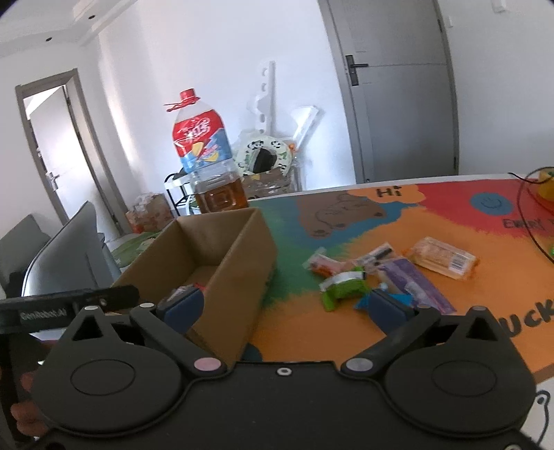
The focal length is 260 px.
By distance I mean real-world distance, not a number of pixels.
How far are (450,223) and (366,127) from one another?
5.313 feet

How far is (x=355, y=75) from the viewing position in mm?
1571

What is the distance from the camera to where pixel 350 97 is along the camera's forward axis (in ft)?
5.47

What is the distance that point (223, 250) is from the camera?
0.40 meters

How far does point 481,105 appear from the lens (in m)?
1.09

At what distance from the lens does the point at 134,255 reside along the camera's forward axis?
6.995 ft

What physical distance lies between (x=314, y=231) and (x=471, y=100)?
161.6 centimetres

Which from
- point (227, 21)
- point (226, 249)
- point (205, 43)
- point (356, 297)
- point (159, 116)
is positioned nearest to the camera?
point (356, 297)

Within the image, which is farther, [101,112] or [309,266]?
[101,112]

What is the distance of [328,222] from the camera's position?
1.535 ft

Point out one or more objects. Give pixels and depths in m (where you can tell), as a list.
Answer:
- small red-orange sachet [323, 264]: 0.343 m
- orange clear-wrapped bar [441, 258]
- purple packet [413, 280]: 0.260 m
- green-and-white packet [340, 287]: 0.295 m
- colourful cartoon table mat [450, 215]: 0.389 m

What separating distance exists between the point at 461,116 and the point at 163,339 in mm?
2082

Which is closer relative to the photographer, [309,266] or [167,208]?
[309,266]

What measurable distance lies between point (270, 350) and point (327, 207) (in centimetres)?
32.8

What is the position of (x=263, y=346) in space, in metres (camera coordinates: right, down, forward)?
(-0.024, 0.136, 0.276)

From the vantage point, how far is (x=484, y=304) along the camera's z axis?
228mm

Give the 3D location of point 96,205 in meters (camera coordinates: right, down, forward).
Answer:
(-2.188, -0.260, 2.420)

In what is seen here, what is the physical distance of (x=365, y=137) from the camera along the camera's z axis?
1812 millimetres
